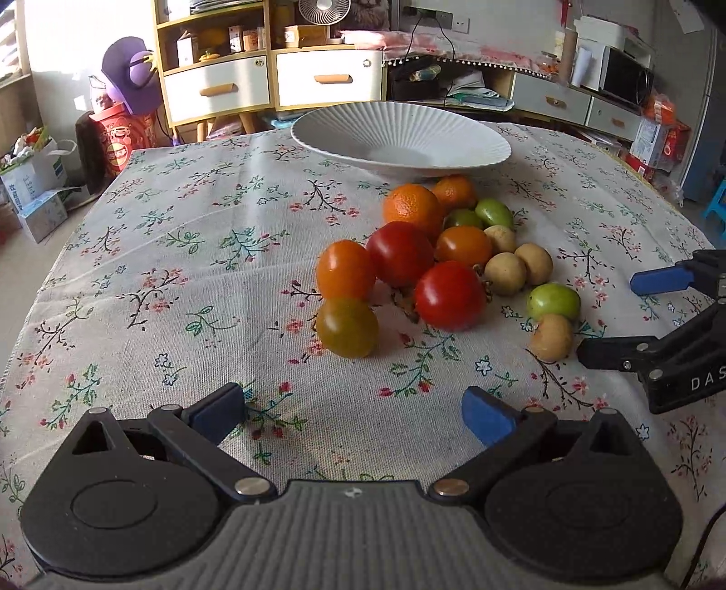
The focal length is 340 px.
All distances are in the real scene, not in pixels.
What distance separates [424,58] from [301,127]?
3.210ft

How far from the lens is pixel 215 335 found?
0.564 ft

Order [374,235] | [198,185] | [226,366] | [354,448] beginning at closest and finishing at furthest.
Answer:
[354,448]
[226,366]
[374,235]
[198,185]

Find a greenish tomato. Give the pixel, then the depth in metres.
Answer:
(347, 326), 0.151 metres

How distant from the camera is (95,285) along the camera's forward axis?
19.7cm

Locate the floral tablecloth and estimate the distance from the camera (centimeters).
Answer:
(181, 272), 20.7 centimeters

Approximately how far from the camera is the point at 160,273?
20.6cm

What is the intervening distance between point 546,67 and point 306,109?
1.06m

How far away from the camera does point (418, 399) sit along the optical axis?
0.483ft

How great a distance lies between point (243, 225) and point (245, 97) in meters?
0.99

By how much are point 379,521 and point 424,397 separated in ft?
0.33

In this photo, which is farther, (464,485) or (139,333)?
(139,333)

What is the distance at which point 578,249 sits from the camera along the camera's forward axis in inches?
8.64

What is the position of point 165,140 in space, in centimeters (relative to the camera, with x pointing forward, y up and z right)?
(108.7, 68.5, -75.3)

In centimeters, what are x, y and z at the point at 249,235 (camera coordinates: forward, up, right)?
(23.1, 5.4, -7.4)

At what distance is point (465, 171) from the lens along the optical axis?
0.22 m

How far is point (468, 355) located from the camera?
0.539 feet

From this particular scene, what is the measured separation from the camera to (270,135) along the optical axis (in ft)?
1.22

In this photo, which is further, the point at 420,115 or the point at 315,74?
the point at 315,74

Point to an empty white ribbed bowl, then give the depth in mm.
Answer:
[399,136], 336 mm
